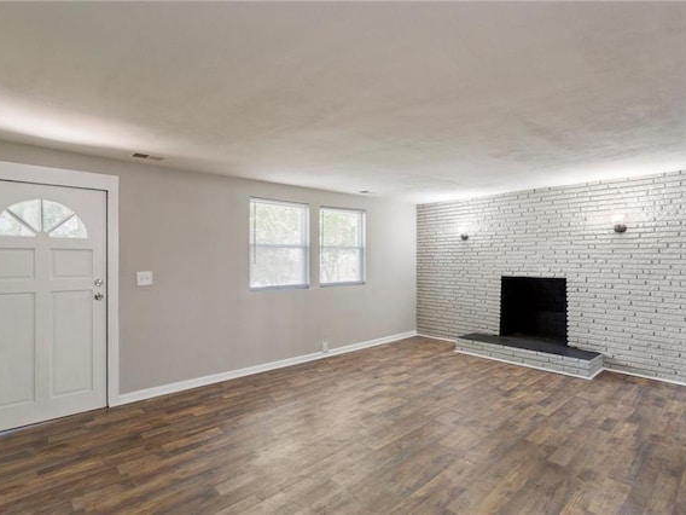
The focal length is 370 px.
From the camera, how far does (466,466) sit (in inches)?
103

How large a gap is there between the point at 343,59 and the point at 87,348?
3.49 metres

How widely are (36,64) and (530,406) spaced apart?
456cm

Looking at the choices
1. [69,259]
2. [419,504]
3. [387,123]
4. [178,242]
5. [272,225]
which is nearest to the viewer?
[419,504]

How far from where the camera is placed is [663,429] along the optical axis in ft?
10.6

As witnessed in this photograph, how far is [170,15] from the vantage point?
1466 mm

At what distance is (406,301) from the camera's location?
6819 mm

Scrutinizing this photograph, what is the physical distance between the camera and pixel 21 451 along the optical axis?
2.75 metres

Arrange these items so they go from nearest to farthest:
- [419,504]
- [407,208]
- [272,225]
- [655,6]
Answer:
[655,6]
[419,504]
[272,225]
[407,208]

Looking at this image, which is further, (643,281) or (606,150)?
(643,281)

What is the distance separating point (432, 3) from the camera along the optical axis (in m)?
1.43

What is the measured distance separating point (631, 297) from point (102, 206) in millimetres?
6105

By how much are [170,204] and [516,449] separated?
397 cm

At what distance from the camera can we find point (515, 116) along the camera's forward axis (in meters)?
2.65

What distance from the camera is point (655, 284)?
14.9ft

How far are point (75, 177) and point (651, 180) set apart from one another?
629 centimetres

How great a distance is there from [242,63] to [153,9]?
49 centimetres

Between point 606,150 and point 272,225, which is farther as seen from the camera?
point 272,225

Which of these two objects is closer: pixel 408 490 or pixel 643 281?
pixel 408 490

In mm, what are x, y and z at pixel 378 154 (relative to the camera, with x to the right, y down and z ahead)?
(337, -991, 3579)

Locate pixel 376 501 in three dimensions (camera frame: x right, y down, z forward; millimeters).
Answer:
(195, 1453, 2229)

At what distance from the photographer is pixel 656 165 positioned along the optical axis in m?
4.09

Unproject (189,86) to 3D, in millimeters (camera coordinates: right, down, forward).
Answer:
(-885, -980, 2109)
